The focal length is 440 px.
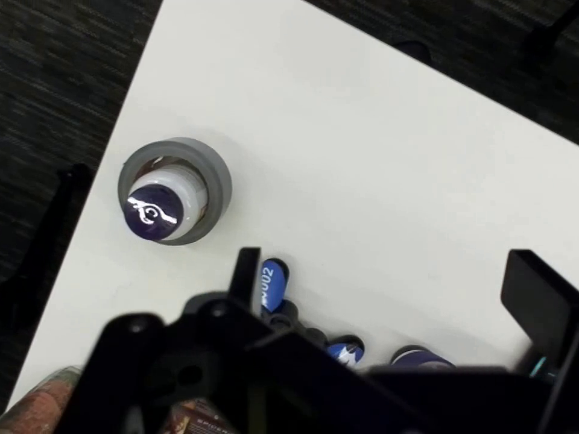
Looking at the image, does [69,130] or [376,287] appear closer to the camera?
[376,287]

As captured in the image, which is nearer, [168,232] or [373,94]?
[168,232]

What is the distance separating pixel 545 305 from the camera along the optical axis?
5.16 inches

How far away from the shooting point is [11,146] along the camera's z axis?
1.27m

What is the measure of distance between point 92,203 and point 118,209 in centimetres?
2.9

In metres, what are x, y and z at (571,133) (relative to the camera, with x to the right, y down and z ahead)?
(0.778, -0.230, 1.197)

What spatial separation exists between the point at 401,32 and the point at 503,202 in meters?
0.84

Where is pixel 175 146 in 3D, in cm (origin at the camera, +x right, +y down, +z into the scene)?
(-10.8, -6.7, 42.3)

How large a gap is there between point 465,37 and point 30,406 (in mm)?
1209

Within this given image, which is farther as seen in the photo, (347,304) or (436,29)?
(436,29)

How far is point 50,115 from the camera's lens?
4.083 ft

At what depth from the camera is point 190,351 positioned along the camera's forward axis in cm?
11.0

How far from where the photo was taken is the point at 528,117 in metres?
1.19

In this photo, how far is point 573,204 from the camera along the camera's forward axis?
46.0 centimetres

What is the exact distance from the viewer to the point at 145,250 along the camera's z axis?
494 mm

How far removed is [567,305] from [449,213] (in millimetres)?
358

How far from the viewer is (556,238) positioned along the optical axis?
1.535 ft
